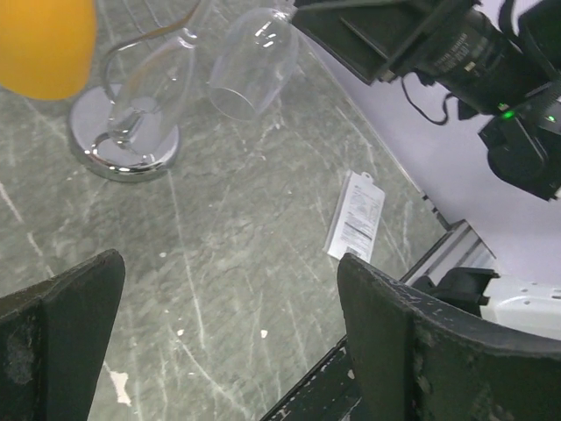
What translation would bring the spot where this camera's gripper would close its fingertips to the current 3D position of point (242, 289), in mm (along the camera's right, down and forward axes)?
(-30, 83, 334)

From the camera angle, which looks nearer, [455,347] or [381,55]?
[455,347]

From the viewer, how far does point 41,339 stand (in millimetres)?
84

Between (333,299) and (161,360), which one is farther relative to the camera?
(333,299)

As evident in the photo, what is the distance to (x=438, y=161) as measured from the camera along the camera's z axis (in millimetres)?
746

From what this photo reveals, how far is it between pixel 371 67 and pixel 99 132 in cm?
33.9

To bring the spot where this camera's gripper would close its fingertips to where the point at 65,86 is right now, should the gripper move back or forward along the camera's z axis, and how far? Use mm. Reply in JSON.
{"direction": "forward", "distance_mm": 153}

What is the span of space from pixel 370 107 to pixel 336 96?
9.2 centimetres

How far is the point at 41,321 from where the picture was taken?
8.3 centimetres

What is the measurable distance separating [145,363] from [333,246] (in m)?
0.310

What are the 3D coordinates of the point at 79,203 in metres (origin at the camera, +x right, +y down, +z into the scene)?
(-0.239, -0.009, 0.427)

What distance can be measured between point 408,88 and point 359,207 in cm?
26.0

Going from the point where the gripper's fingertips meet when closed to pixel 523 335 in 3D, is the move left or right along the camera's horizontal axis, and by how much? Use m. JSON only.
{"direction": "right", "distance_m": 0.067}

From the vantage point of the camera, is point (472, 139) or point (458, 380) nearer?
point (458, 380)

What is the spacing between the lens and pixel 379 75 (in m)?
0.308

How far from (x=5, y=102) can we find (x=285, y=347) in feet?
1.514

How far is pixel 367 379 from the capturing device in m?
0.115

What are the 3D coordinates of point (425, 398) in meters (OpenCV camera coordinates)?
(0.029, 0.039, 0.080)

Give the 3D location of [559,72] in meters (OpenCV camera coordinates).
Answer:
(0.213, -0.106, 0.309)

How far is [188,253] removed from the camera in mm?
468

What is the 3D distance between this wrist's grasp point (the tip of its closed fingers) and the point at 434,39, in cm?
24.5

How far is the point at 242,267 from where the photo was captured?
0.495 metres

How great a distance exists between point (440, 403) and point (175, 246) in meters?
0.421

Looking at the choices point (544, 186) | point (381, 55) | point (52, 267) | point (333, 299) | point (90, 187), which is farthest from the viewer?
point (333, 299)

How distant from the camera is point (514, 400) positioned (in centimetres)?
5.8

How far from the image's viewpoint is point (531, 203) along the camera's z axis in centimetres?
67.0

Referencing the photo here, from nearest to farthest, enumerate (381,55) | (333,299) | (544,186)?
(381,55) → (544,186) → (333,299)
